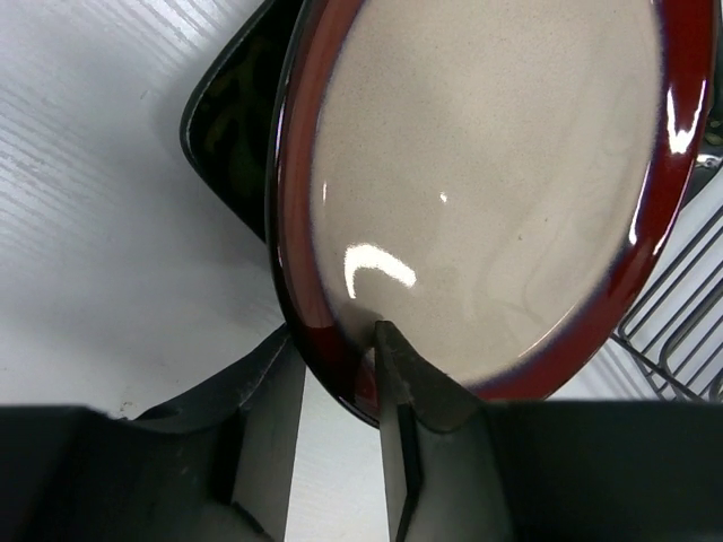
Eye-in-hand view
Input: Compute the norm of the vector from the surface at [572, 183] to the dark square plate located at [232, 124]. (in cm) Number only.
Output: 13.9
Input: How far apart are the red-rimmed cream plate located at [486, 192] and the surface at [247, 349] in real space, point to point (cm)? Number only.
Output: 10.9
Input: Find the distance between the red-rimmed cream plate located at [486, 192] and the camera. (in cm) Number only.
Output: 16.2
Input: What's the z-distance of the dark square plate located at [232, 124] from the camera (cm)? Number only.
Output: 11.5
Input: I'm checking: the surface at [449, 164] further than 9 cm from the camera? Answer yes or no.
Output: Yes
